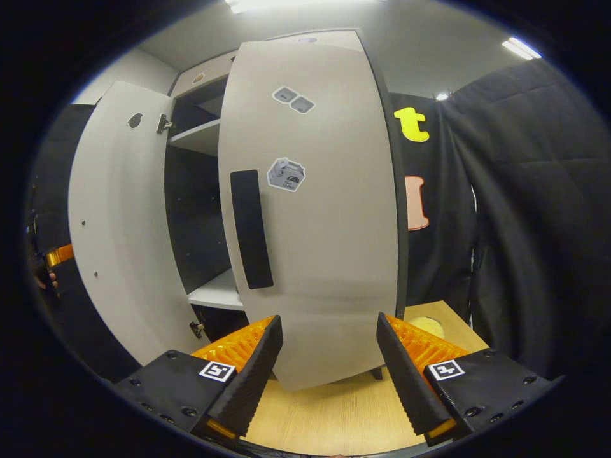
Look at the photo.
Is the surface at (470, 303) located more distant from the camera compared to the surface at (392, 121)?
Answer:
yes
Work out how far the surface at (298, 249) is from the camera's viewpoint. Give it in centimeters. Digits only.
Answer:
25.8
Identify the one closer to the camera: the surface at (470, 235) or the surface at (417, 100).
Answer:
surface at (470, 235)
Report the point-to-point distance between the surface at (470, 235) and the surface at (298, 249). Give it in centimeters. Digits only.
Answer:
101.0
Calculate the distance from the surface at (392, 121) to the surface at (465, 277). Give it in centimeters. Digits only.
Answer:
101.7
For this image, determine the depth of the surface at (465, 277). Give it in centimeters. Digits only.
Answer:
79.7
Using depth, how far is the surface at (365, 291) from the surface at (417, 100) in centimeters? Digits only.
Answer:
139.8
